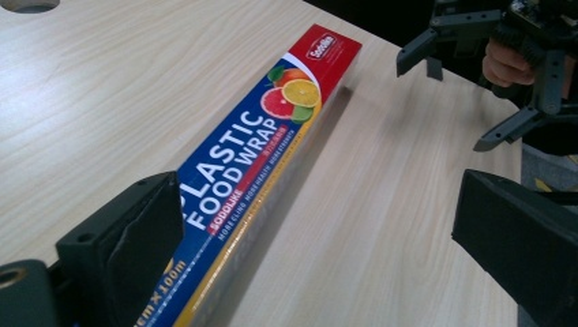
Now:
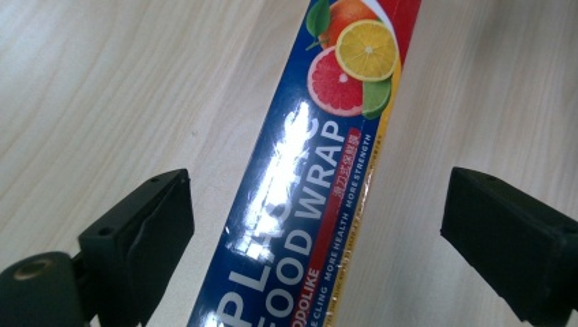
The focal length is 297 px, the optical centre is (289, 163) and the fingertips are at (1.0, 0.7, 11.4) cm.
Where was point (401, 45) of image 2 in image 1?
[323, 96]
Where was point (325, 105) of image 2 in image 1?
[268, 111]
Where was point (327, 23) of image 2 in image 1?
[280, 77]
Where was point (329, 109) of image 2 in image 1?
[271, 114]
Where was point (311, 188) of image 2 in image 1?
[249, 148]
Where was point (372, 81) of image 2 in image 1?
[301, 105]
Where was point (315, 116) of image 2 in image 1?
[261, 115]
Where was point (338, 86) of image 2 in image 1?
[279, 104]
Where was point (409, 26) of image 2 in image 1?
[330, 89]
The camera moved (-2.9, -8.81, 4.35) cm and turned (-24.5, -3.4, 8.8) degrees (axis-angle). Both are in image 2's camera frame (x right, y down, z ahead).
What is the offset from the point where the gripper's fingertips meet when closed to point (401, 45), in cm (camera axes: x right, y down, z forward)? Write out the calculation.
Same point in image 1: (323, 96)
Lens distortion: small
With the camera's turn undone = (323, 96) rotated by (24.5, 3.4, -8.8) degrees = (326, -71)
Disparity in y = -71 - 45 = -116 px
Pixels from centre = -71 - 163 = -234 px
Depth = (focal length × move down - pixels from centre × move ahead) / disparity = (297 × (-8.81) - (-234) × 4.35) / (-116) = (-2616.57 - (-1017.9)) / (-116) = -1598.67 / (-116) = 13.8 cm
Right of the camera = (x - centre x) × depth / focal length = (401 - 289) × 13.8 / 297 = 5.2 cm
Down from the camera = (y - centre y) × depth / focal length = (45 - 163) × 13.8 / 297 = -5.5 cm
Offset = (right, down, depth) - fingertips = (5.2, -5.5, 13.8) - (1.0, 0.7, 11.4) = (4.2, -6.2, 2.4) cm
Would the fingertips close on that exact spot? no
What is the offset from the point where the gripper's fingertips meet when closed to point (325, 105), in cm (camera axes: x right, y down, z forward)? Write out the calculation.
Same point in image 1: (268, 111)
Lens distortion: small
With the camera's turn undone = (268, 111) rotated by (24.5, 3.4, -8.8) degrees = (263, -36)
Disparity in y = -36 - 105 = -141 px
Pixels from centre = -36 - 163 = -199 px
Depth = (focal length × move down - pixels from centre × move ahead) / disparity = (297 × (-8.81) - (-199) × 4.35) / (-141) = (-2616.57 - (-865.65)) / (-141) = -1750.92 / (-141) = 12.4 cm
Right of the camera = (x - centre x) × depth / focal length = (325 - 289) × 12.4 / 297 = 1.5 cm
Down from the camera = (y - centre y) × depth / focal length = (105 - 163) × 12.4 / 297 = -2.4 cm
Offset = (right, down, depth) - fingertips = (1.5, -2.4, 12.4) - (1.0, 0.7, 11.4) = (0.5, -3.1, 1.0) cm
Would the fingertips close on that exact spot? no
